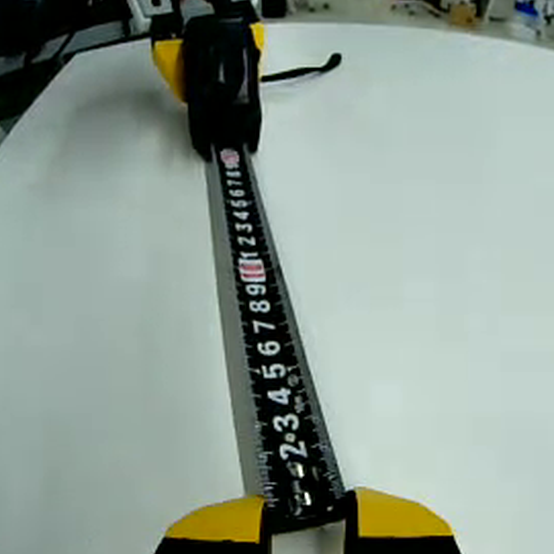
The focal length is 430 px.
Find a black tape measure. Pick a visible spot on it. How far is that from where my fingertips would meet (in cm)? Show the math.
Where the fingertips would meet: at (323, 475), depth ~ 12.5 cm
Black tape measure: at (301, 485), depth ~ 11.5 cm
Forward = object depth - fingertip depth = 11.5 - 12.5 = -1.0 cm
Right of the fingertips ~ -0.7 cm
Down from the fingertips ~ -0.2 cm
Distance = sqrt(forward**2 + right**2 + down**2) = sqrt((-1.0)**2 + (-0.7)**2 + (-0.2)**2) = 1.2 cm
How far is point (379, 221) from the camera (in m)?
0.224
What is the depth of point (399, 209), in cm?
23.3
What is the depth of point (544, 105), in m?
0.389
